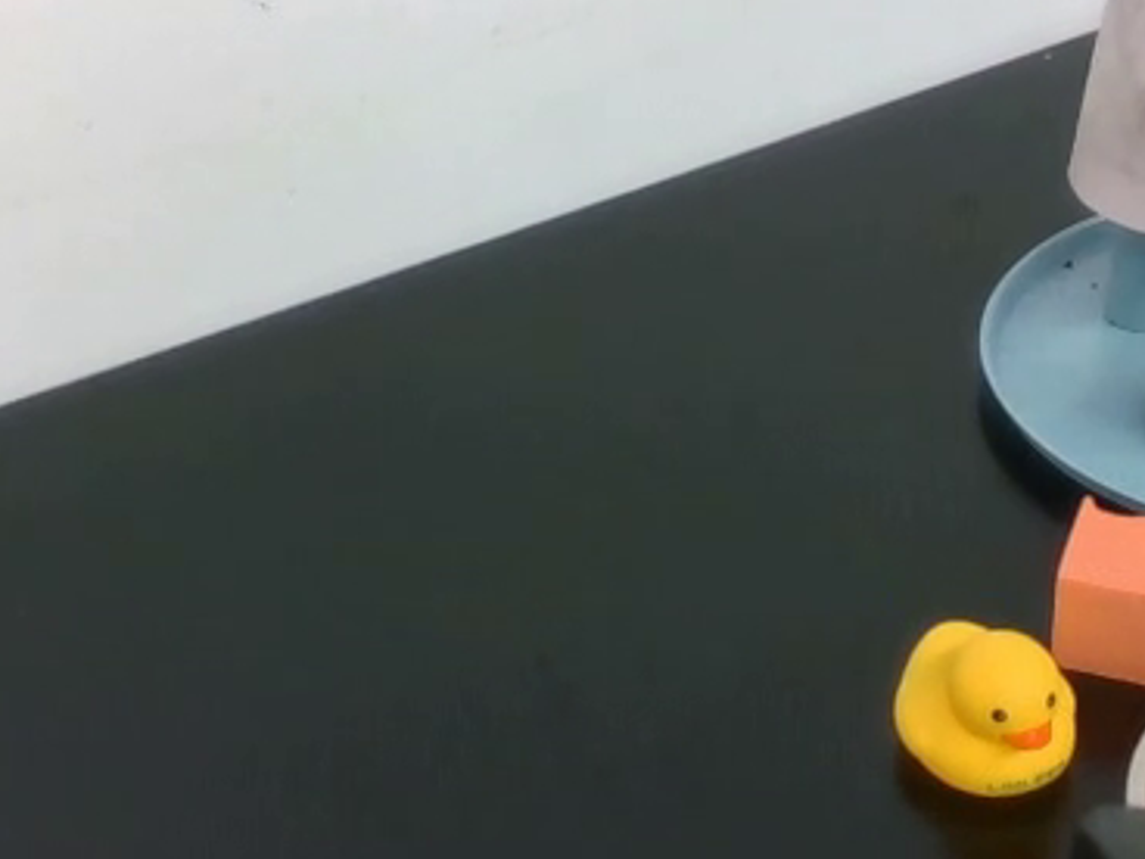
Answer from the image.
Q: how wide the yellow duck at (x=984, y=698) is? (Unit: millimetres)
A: 47
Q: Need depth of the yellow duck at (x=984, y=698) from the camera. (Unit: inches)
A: 19.6
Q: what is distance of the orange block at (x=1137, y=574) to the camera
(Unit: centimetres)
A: 52.9
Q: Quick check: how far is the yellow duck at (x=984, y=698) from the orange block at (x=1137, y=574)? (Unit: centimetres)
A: 6.7
